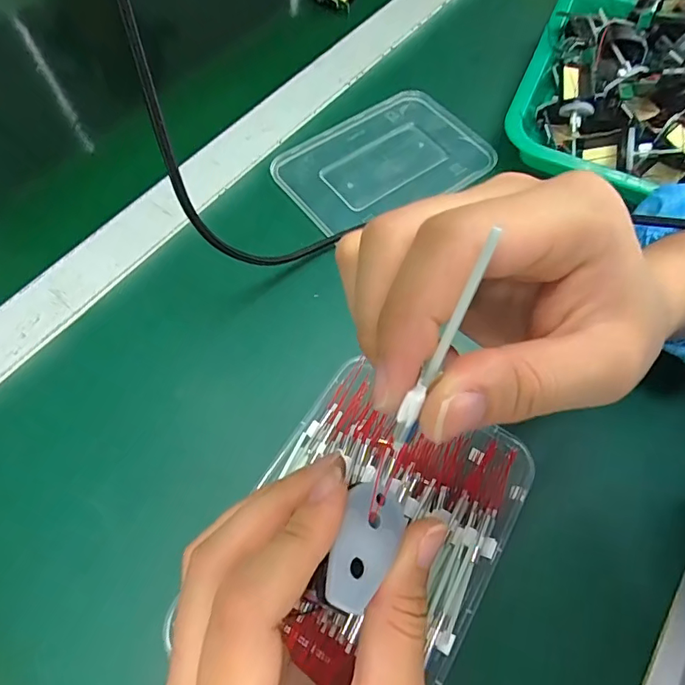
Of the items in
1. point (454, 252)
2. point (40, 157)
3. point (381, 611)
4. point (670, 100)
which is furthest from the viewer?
point (40, 157)

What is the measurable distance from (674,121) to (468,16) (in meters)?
0.291

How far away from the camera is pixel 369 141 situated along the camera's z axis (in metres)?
0.413

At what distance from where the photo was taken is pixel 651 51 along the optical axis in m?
0.400

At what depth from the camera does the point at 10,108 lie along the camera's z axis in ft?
2.863

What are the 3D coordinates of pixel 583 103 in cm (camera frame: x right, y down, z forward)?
(19.1, -19.0, 38.1)

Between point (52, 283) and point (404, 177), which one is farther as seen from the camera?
point (404, 177)

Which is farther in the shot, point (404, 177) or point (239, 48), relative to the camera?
point (239, 48)

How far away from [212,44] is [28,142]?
622 millimetres

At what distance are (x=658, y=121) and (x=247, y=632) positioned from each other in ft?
1.517

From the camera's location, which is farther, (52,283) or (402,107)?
(402,107)

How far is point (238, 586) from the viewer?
0.118 metres

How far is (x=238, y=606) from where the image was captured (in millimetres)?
115

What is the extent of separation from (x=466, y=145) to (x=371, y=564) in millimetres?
372

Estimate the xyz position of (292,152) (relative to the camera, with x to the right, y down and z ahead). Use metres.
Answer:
(-0.042, -0.158, 0.399)

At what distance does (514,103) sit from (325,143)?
0.156 m

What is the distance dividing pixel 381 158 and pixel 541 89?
0.187 meters

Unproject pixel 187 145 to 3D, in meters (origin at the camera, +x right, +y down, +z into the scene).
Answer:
(-0.516, -0.658, 1.601)

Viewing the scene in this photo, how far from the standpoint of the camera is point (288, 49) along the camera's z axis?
1.304 meters

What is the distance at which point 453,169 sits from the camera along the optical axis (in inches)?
15.78

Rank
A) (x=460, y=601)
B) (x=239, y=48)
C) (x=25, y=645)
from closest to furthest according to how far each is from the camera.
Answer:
(x=460, y=601)
(x=25, y=645)
(x=239, y=48)

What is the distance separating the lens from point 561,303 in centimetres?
13.3

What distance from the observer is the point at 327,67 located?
0.447 meters
